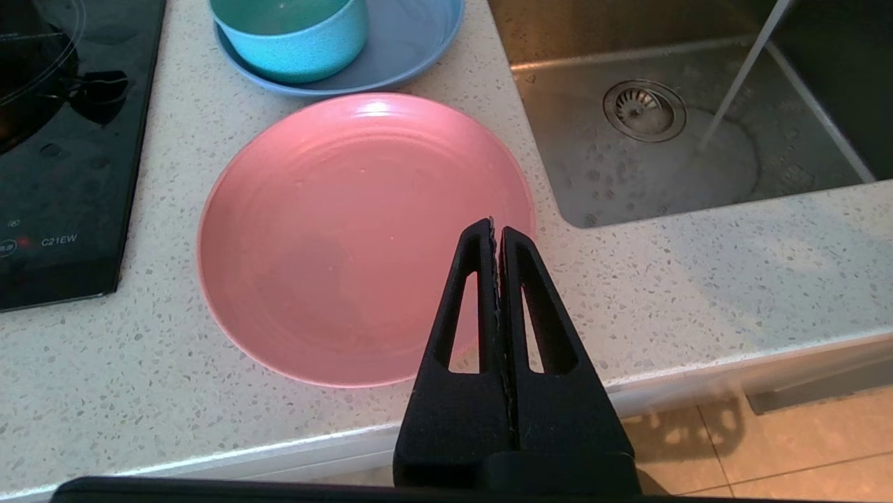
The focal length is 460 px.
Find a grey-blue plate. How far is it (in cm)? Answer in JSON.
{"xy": [414, 25], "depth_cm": 39.3}
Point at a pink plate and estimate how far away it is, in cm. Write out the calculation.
Pixel: (349, 196)
Endpoints: (250, 355), (454, 110)
Span in pixels = √((454 − 250)² + (355 − 110)²) = 319 px
True span ≈ 20.4 cm
Distance = focal length × true span ÷ span in pixels = 460 × 20.4 ÷ 319 = 29.4 cm
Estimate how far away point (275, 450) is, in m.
0.247
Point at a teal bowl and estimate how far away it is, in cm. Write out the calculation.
Pixel: (296, 37)
Endpoints: (230, 41), (365, 41)
Span in pixels = 365 − 230 = 135 px
True span ≈ 9.8 cm
Distance = focal length × true span ÷ span in pixels = 460 × 9.8 ÷ 135 = 33.4 cm
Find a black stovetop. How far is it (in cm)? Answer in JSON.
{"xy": [79, 44], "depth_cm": 37.9}
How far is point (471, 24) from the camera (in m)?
0.406
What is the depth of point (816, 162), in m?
0.613
